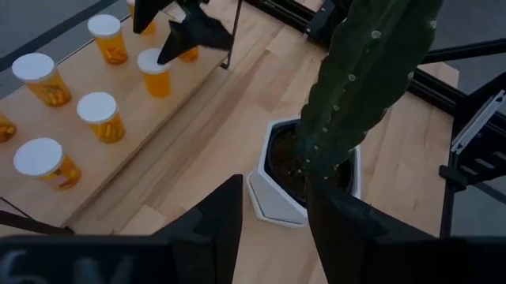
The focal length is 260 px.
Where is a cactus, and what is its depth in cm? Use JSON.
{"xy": [383, 38], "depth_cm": 15.6}
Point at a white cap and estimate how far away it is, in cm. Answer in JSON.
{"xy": [39, 155], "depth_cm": 28.0}
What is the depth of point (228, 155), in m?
0.451
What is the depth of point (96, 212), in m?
0.365
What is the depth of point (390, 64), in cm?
16.7
